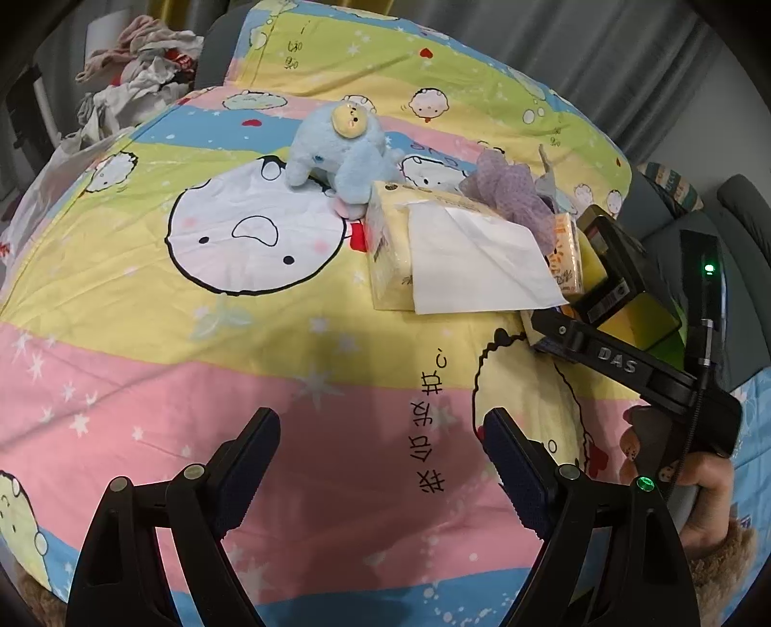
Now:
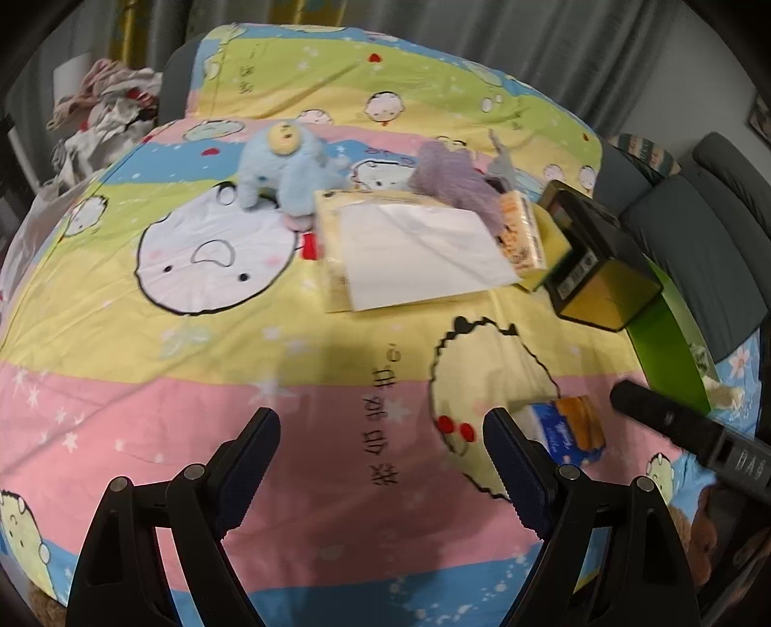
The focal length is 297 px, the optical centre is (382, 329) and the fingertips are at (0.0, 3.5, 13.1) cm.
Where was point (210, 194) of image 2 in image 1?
[253, 166]
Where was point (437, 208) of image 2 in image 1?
[495, 219]
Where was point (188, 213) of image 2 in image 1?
[228, 183]
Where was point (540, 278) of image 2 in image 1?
[575, 301]
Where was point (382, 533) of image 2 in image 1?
[424, 540]
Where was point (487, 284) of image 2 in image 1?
[539, 303]
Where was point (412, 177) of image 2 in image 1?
[464, 182]
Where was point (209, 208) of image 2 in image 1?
[252, 181]
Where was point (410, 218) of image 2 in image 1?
[471, 226]
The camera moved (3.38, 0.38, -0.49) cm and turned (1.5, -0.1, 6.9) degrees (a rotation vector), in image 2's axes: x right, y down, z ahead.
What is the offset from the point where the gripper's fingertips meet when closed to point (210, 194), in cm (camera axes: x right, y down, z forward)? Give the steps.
Same point in image 1: (253, 166)
Lens distortion: too large to triangulate
Depth by eye: about 23.2 cm
Right of the camera: about -16.7 cm
Down from the camera: about -13.1 cm
Offset = (right, down, depth) - fingertips = (-16.7, -13.1, 23.2) - (0.0, 3.5, 13.1) = (-16.7, -16.6, 10.1) cm
Between the fingers? no
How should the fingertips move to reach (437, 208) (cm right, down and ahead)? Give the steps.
Same point in image 1: (495, 219)
Lens distortion: too large to triangulate
Depth by eye: about 20.5 cm
Right of the camera: about 4.1 cm
Down from the camera: about -9.0 cm
Offset = (right, down, depth) - fingertips = (4.1, -9.0, 20.5) - (0.0, 3.5, 13.1) = (4.1, -12.5, 7.4) cm
Between the fingers? no
